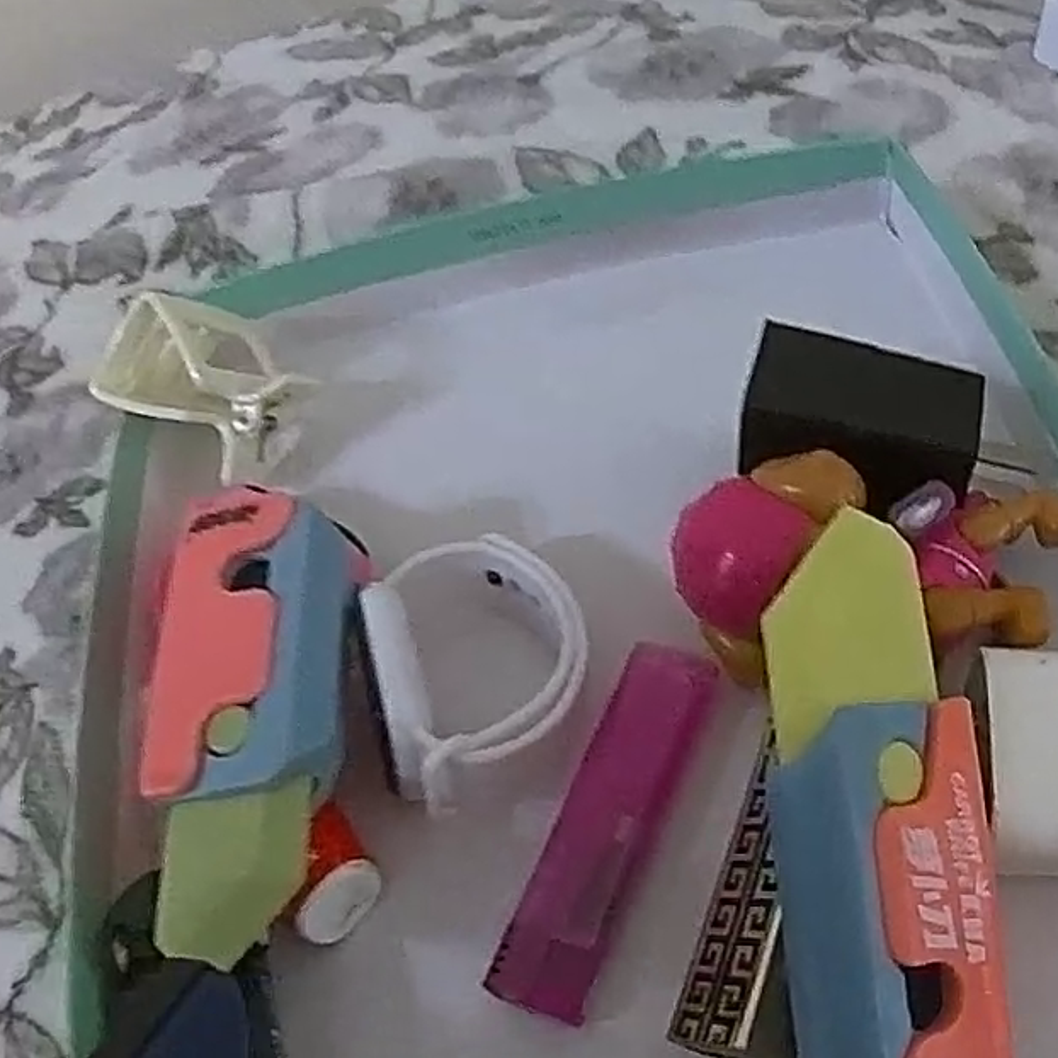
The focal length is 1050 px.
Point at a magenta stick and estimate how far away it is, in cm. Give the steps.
Location: (597, 824)
Edge pixels: (529, 1011), (681, 650)
Span in the image = sqrt((681 - 529)^2 + (1011 - 650)^2) = 392 px
Actual span: about 8.0 cm
Depth = focal length * actual span / span in the image = 1050 * 8.0 / 392 = 21.4 cm
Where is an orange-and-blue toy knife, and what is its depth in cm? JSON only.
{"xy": [895, 856], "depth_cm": 16.3}
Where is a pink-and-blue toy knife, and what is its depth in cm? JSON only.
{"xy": [240, 689], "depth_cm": 19.1}
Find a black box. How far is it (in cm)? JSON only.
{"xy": [863, 409], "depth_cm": 21.3}
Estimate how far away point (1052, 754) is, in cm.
18.4
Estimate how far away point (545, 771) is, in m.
0.22
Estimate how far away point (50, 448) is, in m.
0.30
